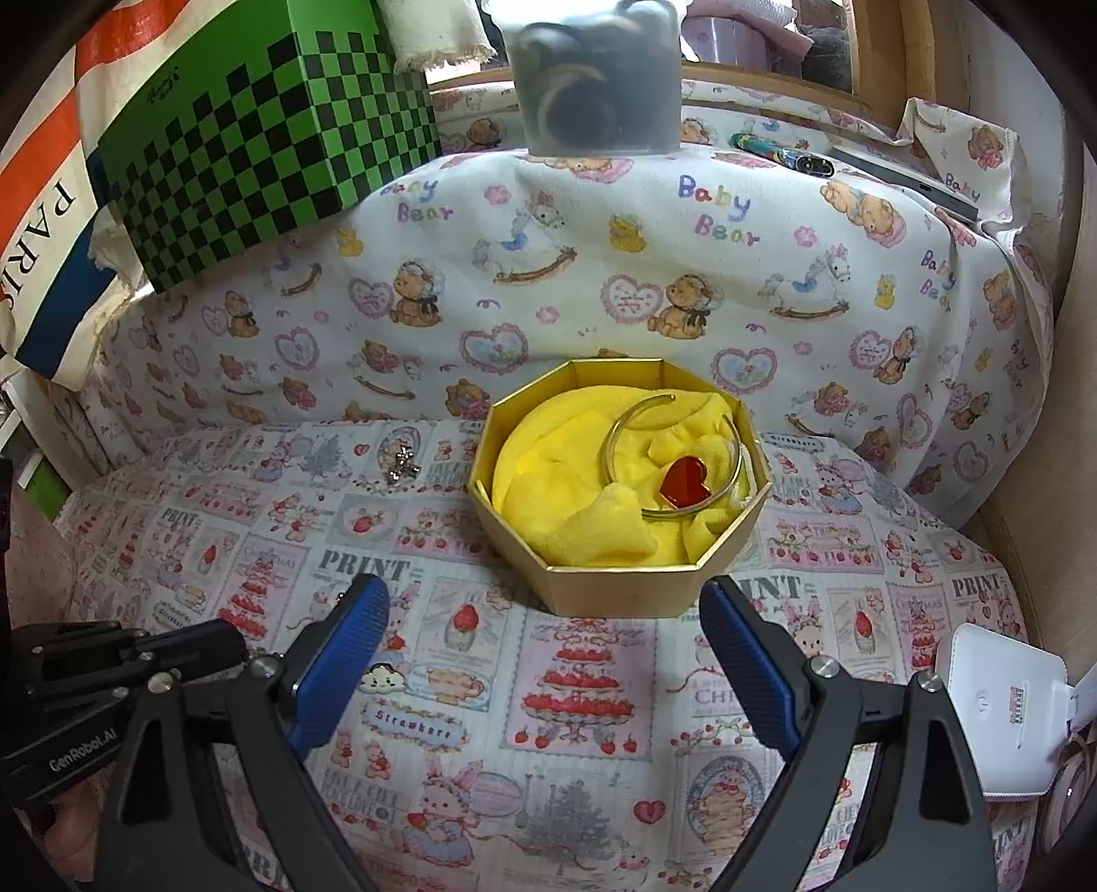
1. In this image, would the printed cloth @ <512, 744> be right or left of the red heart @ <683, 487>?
Left
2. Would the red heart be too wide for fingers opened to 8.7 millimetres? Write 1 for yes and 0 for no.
1
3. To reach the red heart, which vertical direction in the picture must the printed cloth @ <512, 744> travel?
Up
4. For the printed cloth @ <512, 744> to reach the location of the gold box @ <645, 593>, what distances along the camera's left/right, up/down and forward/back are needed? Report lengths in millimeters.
Right 46 millimetres; up 55 millimetres; forward 13 millimetres
